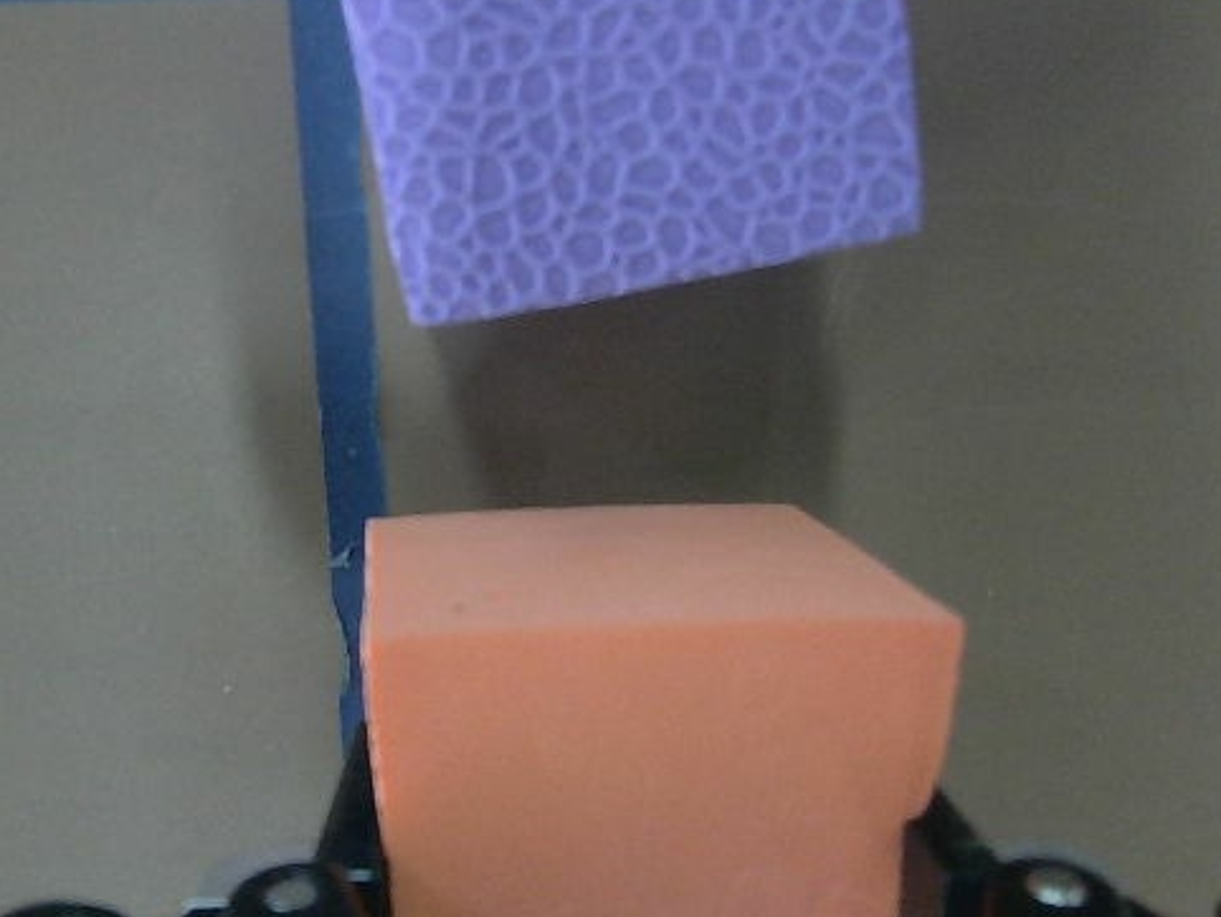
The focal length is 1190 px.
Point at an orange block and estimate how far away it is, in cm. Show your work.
Pixel: (659, 725)
Edges: (378, 803), (925, 803)
Span in the image = 925 - 378 = 547 px
True span ≈ 5.8 cm
Depth = focal length * true span / span in the image = 1190 * 5.8 / 547 = 12.6 cm
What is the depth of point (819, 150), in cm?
12.7
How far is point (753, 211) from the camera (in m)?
0.13
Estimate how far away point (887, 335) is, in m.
0.20
